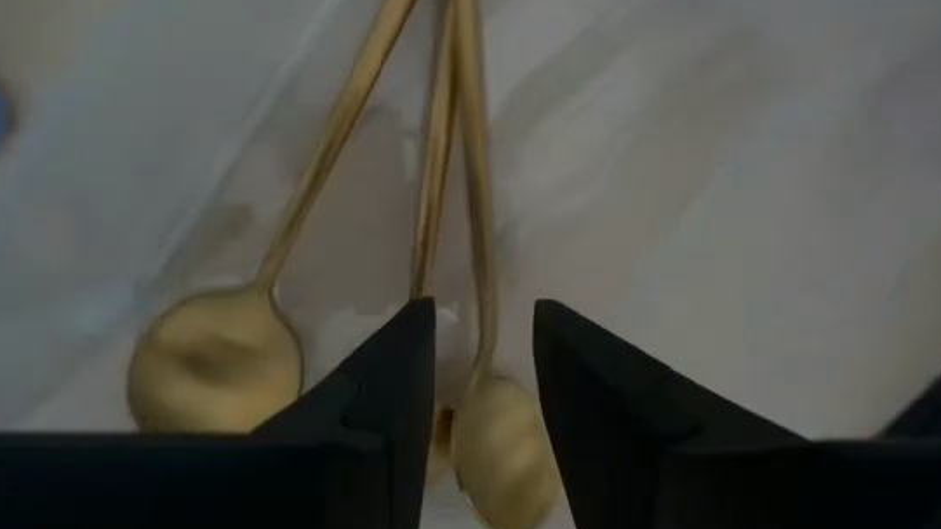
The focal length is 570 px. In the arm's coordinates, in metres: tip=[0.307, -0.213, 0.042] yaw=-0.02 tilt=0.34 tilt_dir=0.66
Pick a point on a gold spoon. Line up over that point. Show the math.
Gold spoon: pixel (214, 373)
Where the gripper would land: (437, 280)
Error right in the picture ≈ -0.053 m
Error up in the picture ≈ -0.011 m
Picture right, in the arm's axes = (cos(yaw), sin(yaw)) = (cos(-0.02), sin(-0.02)) = (1.000, -0.020)
Picture up, in the arm's axes = (-sin(yaw), cos(yaw)) = (0.020, 1.000)
Move = error right × picture right + error up × picture up = -0.053 × (1.000, -0.020) + (-0.011) × (0.020, 1.000) = (-0.053, -0.010) m
Goal = tip + move = (0.307, -0.213) + (-0.053, -0.010) = (0.254, -0.223) m
Length of the move = √((-0.053)² + (-0.010)²) = 0.054 m
Lined up already (within 0.02 m)? 0.054 ≥ 0.02, so no
